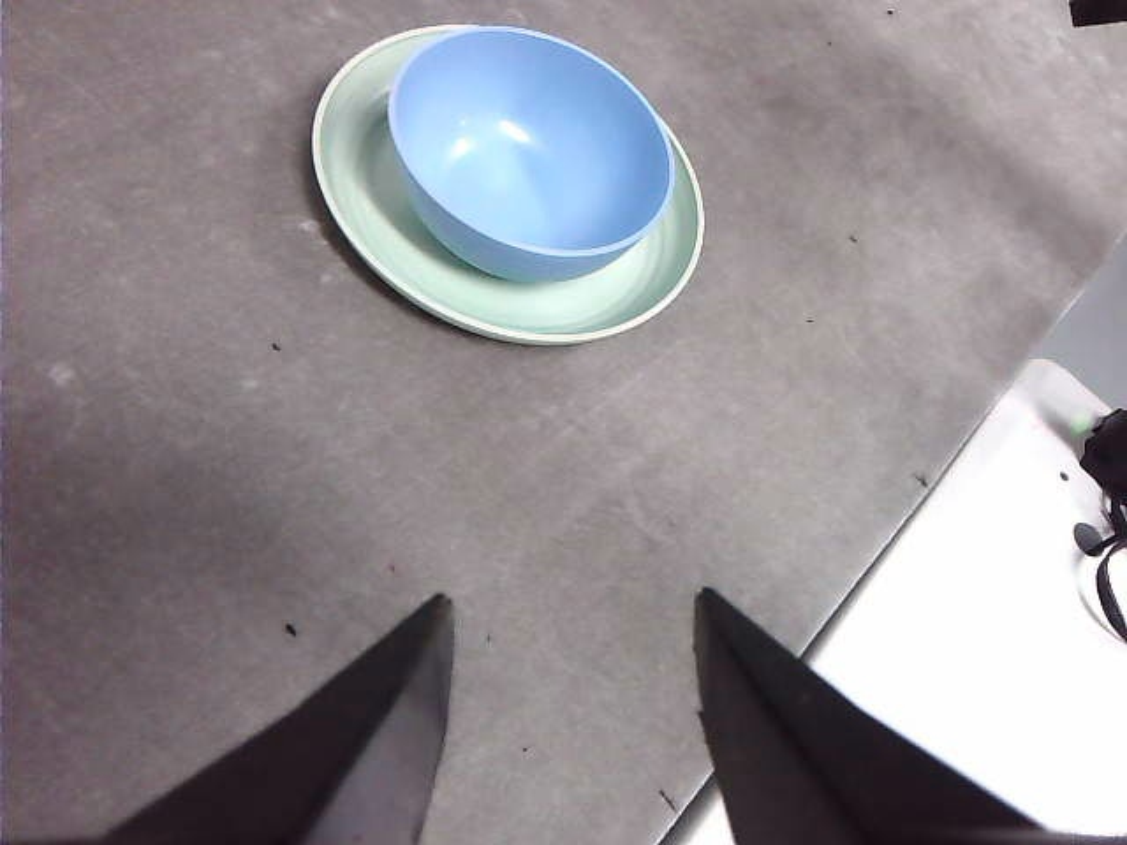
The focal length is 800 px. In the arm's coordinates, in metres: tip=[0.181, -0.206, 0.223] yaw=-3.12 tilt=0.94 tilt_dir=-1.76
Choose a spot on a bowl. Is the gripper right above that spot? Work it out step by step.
Bowl: pixel (529, 152)
Going straight down, the gripper lands at: (432, 791)
Gap right in the picture: about 0.022 m
Gap up in the picture: about 0.316 m
Picture right, in the arm's axes = (cos(yaw), sin(yaw)) = (cos(-3.12), sin(-3.12)) = (-1.000, -0.022)
Picture up, in the arm's axes = (-sin(yaw), cos(yaw)) = (0.022, -1.000)
Move = gap right * picture right + gap up * picture up = 0.022 * (-1.000, -0.022) + 0.316 * (0.022, -1.000) = (-0.015, -0.316) m
Target = tip + move = (0.181, -0.206) + (-0.015, -0.316) = (0.166, -0.522) m
Distance to move = sqrt((-0.015)^2 + (-0.316)^2) = 0.316 m
Lined up (within 0.02 m)? 0.316 >= 0.02, so no
